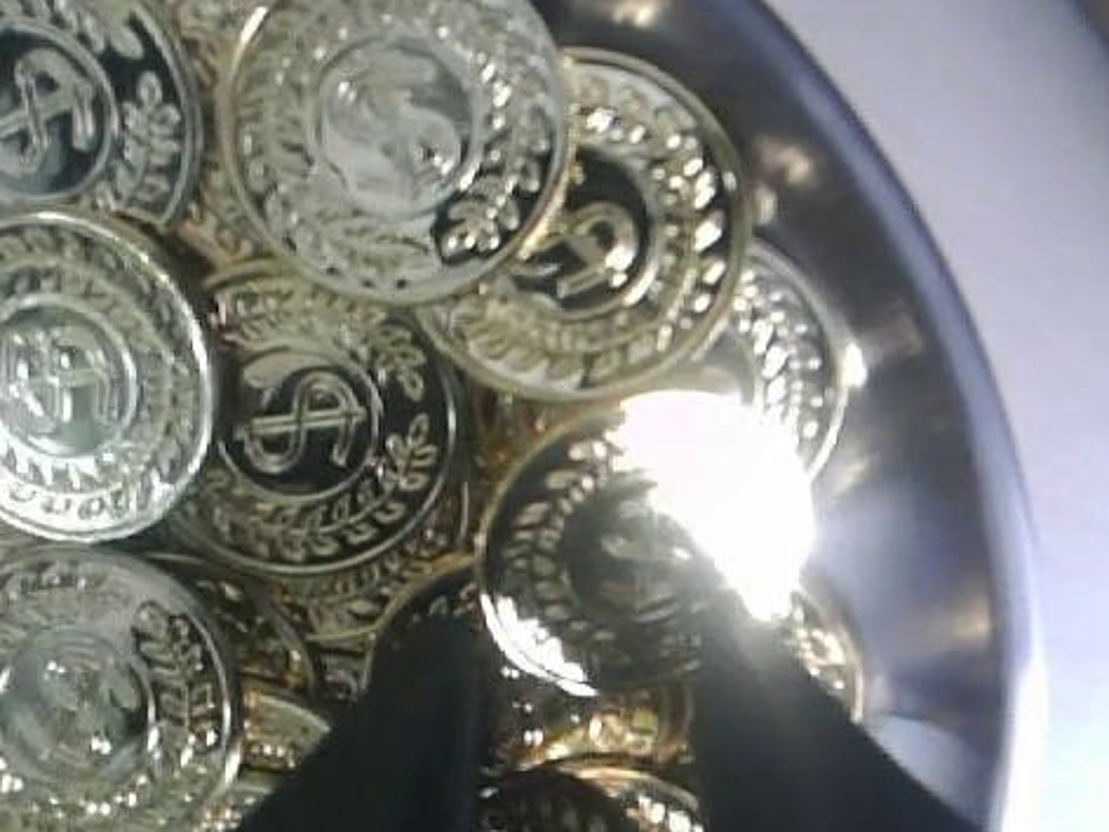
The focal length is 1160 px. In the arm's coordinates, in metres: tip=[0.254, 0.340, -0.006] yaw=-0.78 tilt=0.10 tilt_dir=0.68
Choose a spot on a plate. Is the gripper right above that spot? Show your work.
Plate: pixel (936, 471)
Where the gripper would land: (594, 707)
Error right in the picture: about 0.033 m
Error up in the picture: about 0.027 m
Picture right, in the arm's axes = (cos(yaw), sin(yaw)) = (cos(-0.78), sin(-0.78)) = (0.711, -0.703)
Picture up, in the arm's axes = (-sin(yaw), cos(yaw)) = (0.703, 0.711)
Move = error right * picture right + error up * picture up = 0.033 * (0.711, -0.703) + 0.027 * (0.703, 0.711) = (0.042, -0.004) m
Goal = tip + move = (0.254, 0.340) + (0.042, -0.004) = (0.296, 0.336) m
Distance to move = sqrt(0.042^2 + (-0.004)^2) = 0.042 m
Lined up (within 0.02 m)? 0.042 >= 0.02, so no
